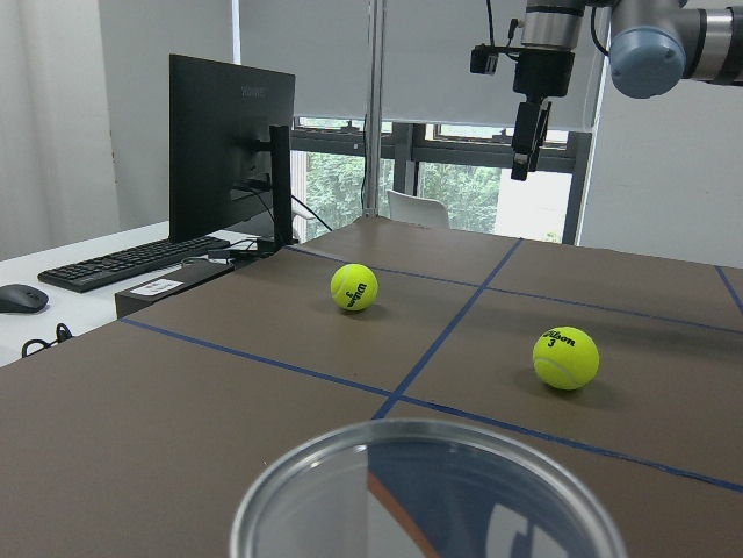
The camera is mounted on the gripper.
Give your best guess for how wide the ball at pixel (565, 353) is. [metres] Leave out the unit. 0.068
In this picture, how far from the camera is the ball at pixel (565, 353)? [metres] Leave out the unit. 0.564
